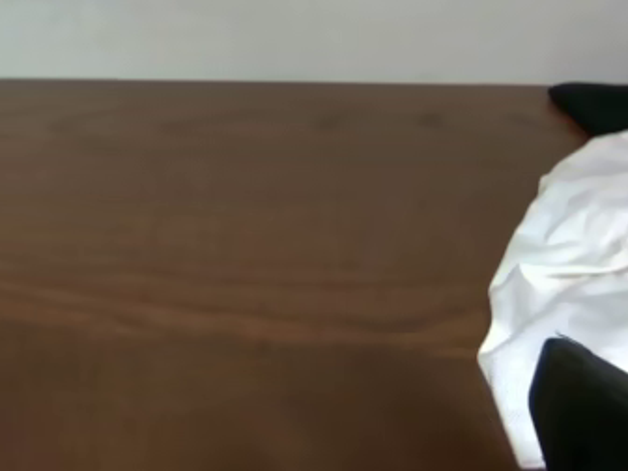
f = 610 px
If we only count the gripper's forward direction, how far is the white garment @ <610, 279> from the fingertips? Use metres.

~0.201m

Figure out whether the white garment @ <610, 279> lies left or right of the hand.

right

